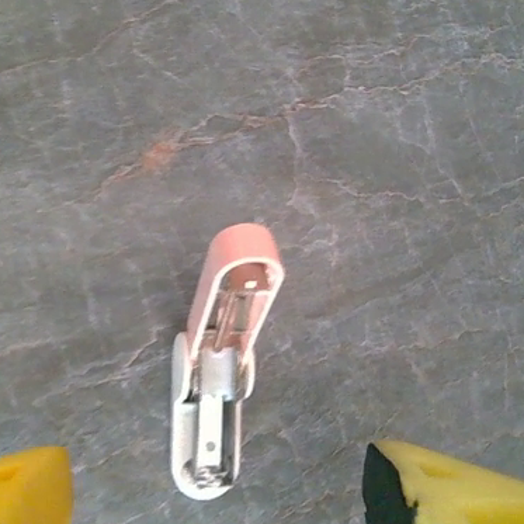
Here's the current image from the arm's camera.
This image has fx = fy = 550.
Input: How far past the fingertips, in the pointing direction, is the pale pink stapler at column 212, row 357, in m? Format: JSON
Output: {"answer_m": 0.10}
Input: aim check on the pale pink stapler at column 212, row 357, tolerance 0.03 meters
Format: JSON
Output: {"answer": false}
